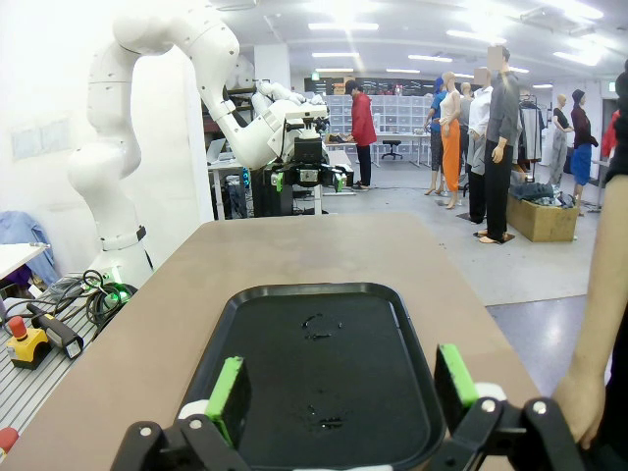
**Need depth of the spot at (565, 287) from the camera. Give it in feet. Roughly is fine.**
Maybe 7 ft.

**Based on this photo, what's the distance between the spot at (485, 272) and the spot at (247, 264)? Give it in feet. Roughly is fine.**
Around 8 ft, point to point.

**Let me know the depth of the spot at (492, 32). Give it in feet. Roughly is fine.**
Estimated at 14 ft.

**Out of the spot at (201, 38) and the spot at (72, 23), which is closer in?**
The nearer one is the spot at (201, 38).

